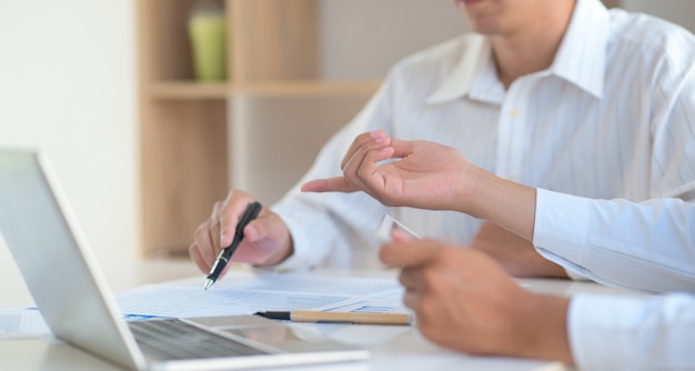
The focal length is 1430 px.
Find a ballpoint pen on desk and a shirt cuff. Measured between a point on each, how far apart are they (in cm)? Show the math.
Ballpoint pen on desk: pixel (339, 317), depth ≈ 134.3 cm
Shirt cuff: pixel (562, 229), depth ≈ 145.1 cm
Difference across the image ≈ 23.9 cm
Depth difference = 145.1 − 134.3 = 10.8 cm
Total distance = √(difference across the image² + depth difference²) = √(23.9² + 10.8²) = 26.2 cm
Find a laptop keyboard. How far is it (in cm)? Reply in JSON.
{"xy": [184, 341], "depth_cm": 120.9}
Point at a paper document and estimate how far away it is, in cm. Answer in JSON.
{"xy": [263, 294], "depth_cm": 152.2}
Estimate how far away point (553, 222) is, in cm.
144.5
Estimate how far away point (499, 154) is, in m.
1.921
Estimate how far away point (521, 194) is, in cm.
144.9
